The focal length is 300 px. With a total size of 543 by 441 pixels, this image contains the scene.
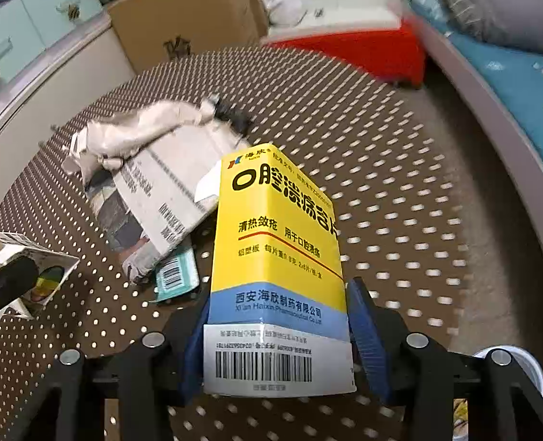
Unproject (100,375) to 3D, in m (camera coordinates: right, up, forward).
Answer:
(-0.050, -0.045, 0.066)

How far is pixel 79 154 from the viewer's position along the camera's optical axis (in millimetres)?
188

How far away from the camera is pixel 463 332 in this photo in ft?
2.19

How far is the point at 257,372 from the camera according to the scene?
0.241ft

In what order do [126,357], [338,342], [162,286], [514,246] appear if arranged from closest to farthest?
[126,357] < [338,342] < [162,286] < [514,246]

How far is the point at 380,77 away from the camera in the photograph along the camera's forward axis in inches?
50.43

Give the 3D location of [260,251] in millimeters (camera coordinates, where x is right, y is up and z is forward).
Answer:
(-3, -9, 91)

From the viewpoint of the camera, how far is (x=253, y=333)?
0.08 m

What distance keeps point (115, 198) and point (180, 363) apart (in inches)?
5.81

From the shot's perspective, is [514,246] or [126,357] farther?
[514,246]

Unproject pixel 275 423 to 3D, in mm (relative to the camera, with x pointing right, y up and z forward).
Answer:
(1, -92, 112)

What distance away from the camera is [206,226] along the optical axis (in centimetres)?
18.6

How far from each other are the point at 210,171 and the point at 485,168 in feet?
3.92

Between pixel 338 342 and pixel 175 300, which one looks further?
pixel 175 300

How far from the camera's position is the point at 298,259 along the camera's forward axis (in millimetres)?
101

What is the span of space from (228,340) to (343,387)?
49 mm

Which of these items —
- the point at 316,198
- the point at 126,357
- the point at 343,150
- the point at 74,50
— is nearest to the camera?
the point at 126,357

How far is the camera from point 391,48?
1.14m

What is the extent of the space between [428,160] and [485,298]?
804mm

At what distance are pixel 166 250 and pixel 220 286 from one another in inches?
3.08

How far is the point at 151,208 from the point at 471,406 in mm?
181

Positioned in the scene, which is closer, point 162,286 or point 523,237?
point 162,286

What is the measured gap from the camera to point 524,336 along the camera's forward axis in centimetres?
58.7
